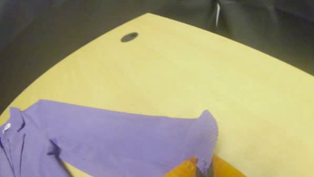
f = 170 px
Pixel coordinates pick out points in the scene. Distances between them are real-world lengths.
Going straight from the point at <143, 40> to the point at <284, 56> covers 19.1 inches.
The distance from the camera to the pale wooden table at <233, 81> comes out to 9.0 inches.
From the pale wooden table at <233, 81> to the point at <197, 85> it is 2.1 inches.
The point at <127, 86> appears at a camera distance of 11.6 inches.
From the viewpoint of this photo, the point at <284, 56> is 18.3 inches away.
The distance between the lens and the point at <86, 80> is 14.0 inches.
